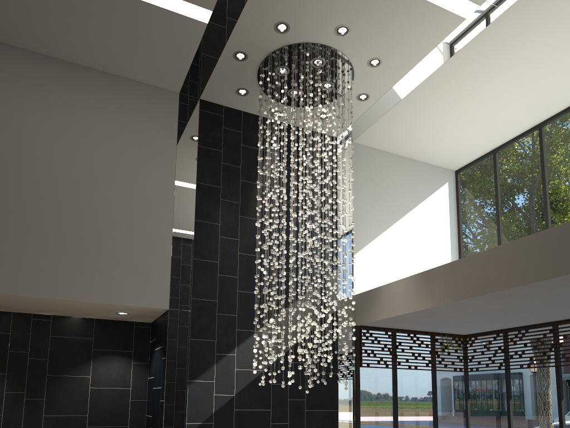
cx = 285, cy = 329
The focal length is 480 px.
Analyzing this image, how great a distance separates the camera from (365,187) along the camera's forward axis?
26.5 feet

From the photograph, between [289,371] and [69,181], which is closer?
[289,371]

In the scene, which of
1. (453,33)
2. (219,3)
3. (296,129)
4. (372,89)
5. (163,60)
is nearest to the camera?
(219,3)

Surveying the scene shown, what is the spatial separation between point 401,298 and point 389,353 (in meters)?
1.43

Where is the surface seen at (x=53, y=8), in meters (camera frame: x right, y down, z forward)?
(-2.61, -3.60, 5.40)

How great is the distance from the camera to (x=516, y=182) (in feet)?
25.7

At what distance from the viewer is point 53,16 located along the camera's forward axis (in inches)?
217

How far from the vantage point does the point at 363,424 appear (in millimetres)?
7462

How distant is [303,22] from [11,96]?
12.0 ft

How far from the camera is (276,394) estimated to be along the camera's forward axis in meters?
6.90

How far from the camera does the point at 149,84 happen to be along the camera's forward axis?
6676 mm

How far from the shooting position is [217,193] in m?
6.91

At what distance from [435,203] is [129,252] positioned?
5532 mm

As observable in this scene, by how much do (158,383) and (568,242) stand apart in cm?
512

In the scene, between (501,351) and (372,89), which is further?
(501,351)

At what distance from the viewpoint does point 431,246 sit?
28.1 feet

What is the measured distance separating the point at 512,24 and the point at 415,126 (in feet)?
7.15

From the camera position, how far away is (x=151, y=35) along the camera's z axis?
18.9 ft

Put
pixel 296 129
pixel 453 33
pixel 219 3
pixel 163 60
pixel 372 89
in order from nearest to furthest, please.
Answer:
pixel 219 3, pixel 453 33, pixel 163 60, pixel 372 89, pixel 296 129

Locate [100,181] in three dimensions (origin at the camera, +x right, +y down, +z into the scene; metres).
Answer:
(-2.39, -1.92, 6.22)

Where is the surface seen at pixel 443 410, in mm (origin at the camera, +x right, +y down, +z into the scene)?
(2713, 1381, 8195)

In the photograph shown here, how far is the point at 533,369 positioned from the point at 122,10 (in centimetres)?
726
